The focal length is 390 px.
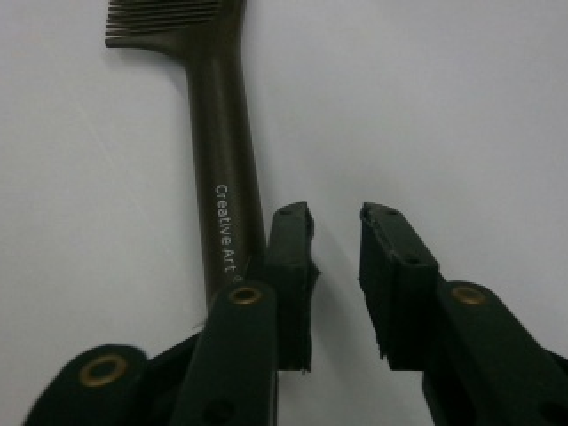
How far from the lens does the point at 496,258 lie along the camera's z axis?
0.429 feet

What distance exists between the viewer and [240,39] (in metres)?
0.137

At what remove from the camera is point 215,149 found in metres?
0.115

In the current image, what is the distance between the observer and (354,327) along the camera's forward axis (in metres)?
0.120

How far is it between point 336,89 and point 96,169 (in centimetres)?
8.7

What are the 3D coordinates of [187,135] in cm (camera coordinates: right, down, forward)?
(-3.3, -2.6, 13.3)

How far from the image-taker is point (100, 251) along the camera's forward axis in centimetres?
12.0

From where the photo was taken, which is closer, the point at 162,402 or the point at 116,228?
the point at 162,402

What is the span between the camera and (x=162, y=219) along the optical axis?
12.4 cm

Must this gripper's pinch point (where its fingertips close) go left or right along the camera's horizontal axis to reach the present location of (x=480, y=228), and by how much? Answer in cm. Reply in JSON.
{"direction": "right", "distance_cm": 5.5}

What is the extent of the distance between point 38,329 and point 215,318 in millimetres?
78

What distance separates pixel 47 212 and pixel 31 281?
0.021 metres

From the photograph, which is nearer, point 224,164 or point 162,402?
point 162,402

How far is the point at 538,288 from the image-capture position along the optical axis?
0.425 feet

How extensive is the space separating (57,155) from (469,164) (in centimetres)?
14.2

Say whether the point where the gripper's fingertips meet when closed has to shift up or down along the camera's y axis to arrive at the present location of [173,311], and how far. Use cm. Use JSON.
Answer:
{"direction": "down", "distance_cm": 2.3}

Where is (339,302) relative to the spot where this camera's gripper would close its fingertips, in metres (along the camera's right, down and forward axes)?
(0.003, 0.022, 0.010)

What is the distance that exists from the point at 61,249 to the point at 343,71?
0.114 m

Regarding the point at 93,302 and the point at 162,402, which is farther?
the point at 93,302

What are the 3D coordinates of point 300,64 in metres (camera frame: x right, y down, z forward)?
(0.006, -0.056, 0.144)

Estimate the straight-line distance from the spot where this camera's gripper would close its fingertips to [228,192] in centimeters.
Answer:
3.4

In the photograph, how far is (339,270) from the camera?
0.410 feet

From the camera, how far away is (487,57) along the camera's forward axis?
154mm

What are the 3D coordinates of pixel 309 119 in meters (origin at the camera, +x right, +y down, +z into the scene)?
(0.009, -0.034, 0.139)

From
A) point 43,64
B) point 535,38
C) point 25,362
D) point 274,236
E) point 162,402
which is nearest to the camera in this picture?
point 162,402

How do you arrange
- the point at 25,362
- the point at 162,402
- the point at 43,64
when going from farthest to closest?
the point at 43,64
the point at 25,362
the point at 162,402

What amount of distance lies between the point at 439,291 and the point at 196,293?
7.5 centimetres
